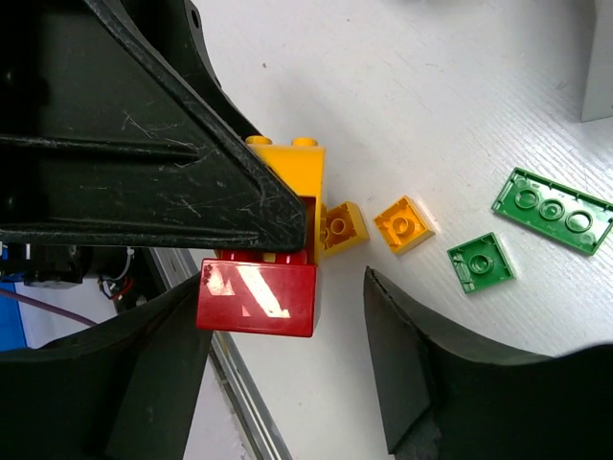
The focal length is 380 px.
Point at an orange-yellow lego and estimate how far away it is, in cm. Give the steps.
Position in the image: (403, 227)
Endpoints: (389, 206), (415, 245)
Apparent size = √((415 − 389)² + (245 − 206)²) = 47 px
Physical size ≈ 3.5 cm
Depth = focal length × physical size / apparent size = 380 × 3.5 / 47 = 28.3 cm
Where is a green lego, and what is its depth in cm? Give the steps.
Position in the image: (578, 219)
Endpoints: (545, 233), (565, 187)
Apparent size = √((565 − 545)² + (233 − 187)²) = 50 px
Physical size ≈ 3.1 cm
Depth = focal length × physical size / apparent size = 380 × 3.1 / 50 = 23.6 cm
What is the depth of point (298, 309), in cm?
10.0
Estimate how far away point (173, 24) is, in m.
0.164
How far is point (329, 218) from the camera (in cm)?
31.5
